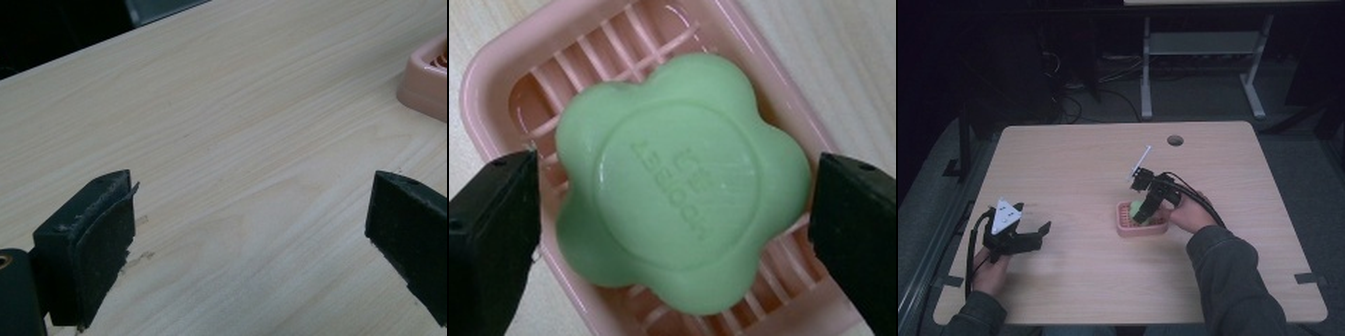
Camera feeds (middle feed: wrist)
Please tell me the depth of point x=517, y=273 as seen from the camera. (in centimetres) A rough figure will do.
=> 8 centimetres
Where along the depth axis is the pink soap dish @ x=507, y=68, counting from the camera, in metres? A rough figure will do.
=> 0.12 metres
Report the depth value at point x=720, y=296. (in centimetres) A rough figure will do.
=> 10 centimetres
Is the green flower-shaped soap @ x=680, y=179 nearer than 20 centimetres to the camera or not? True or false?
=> True
